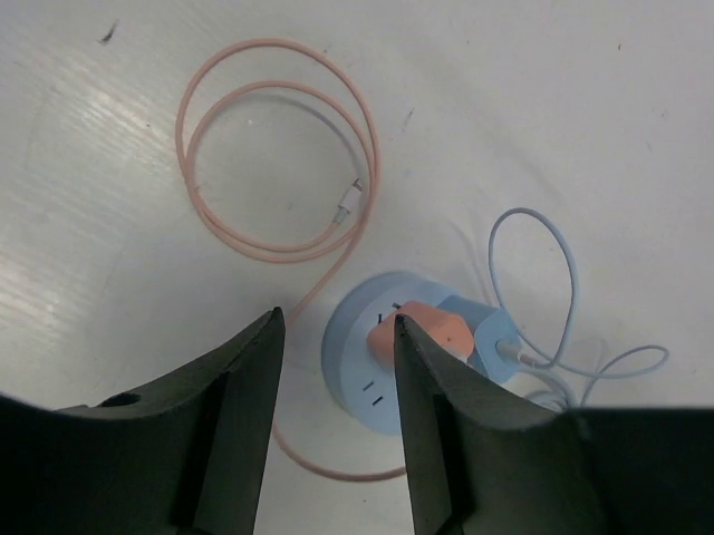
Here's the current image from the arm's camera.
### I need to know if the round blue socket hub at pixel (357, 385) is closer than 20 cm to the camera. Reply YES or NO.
NO.

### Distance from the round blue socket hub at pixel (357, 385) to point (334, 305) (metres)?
The distance is about 0.050 m.

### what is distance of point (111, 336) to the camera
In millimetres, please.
Roughly 221 mm.

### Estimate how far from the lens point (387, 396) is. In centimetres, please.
26.6 cm, roughly.

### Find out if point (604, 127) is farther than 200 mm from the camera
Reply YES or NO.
YES.

